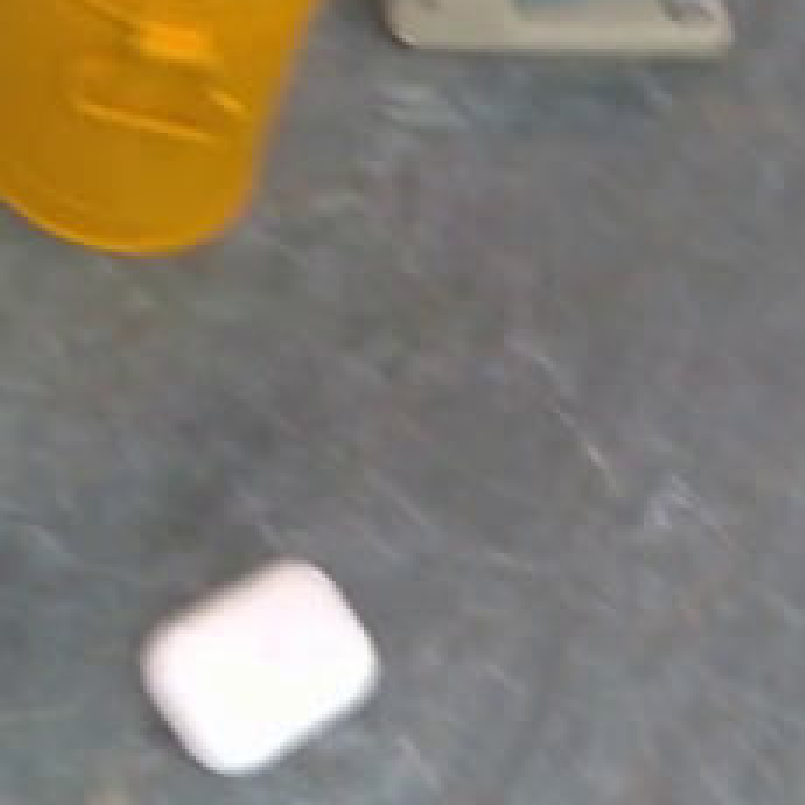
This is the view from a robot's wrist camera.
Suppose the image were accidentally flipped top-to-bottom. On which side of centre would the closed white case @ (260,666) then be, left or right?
left
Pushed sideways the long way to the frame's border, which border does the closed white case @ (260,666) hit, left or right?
right
